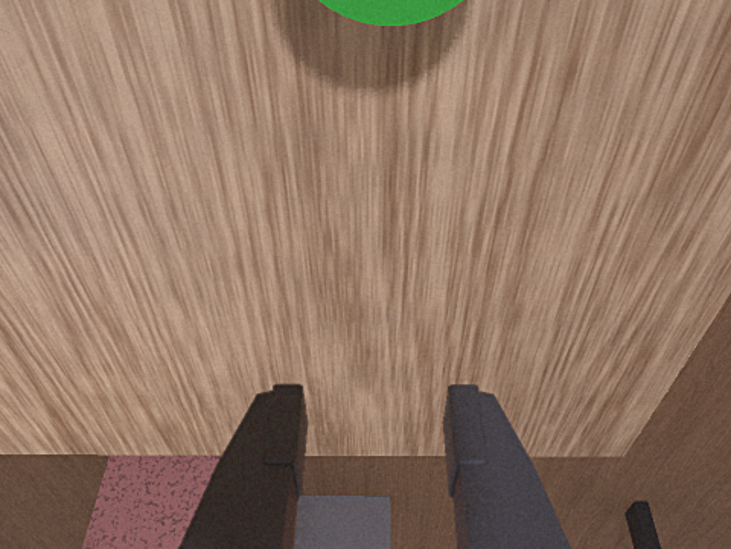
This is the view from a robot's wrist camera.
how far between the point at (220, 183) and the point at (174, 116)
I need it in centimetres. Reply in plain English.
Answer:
The estimated distance from the point at (174, 116) to the point at (220, 183) is 6.3 cm.
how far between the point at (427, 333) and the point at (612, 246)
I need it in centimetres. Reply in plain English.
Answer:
The estimated distance from the point at (612, 246) to the point at (427, 333) is 19.0 cm.
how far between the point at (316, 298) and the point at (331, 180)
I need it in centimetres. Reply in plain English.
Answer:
The estimated distance from the point at (331, 180) to the point at (316, 298) is 13.9 cm.
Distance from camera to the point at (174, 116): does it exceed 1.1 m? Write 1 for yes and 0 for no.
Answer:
0
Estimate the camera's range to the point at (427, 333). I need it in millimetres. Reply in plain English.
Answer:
Relative to the camera, the point at (427, 333) sits at a depth of 621 mm.
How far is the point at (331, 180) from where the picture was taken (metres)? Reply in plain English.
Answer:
From the lens, the point at (331, 180) is about 0.481 m away.
